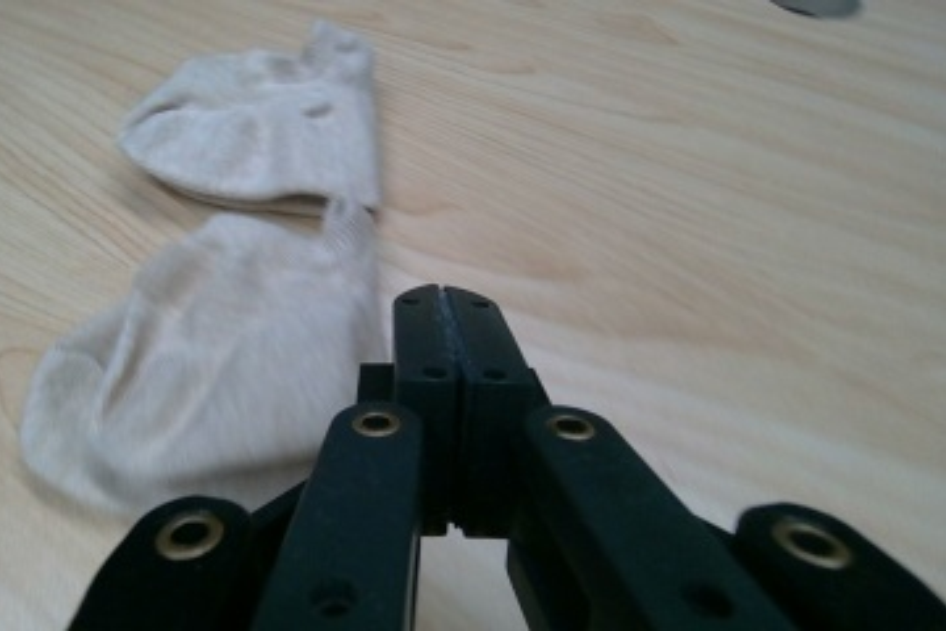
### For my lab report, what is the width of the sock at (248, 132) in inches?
3.4 in

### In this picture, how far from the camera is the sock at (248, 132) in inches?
7.6 in

